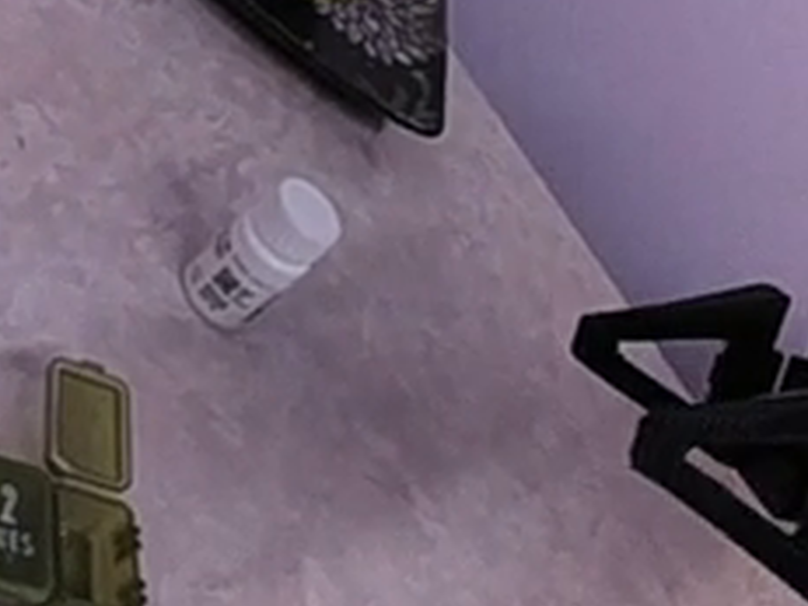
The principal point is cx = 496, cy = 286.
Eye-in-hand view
(1) xyz of the white bottle relative to the camera, in mm, axes x forward, y left, z up.
Solution: (442, 87, 13)
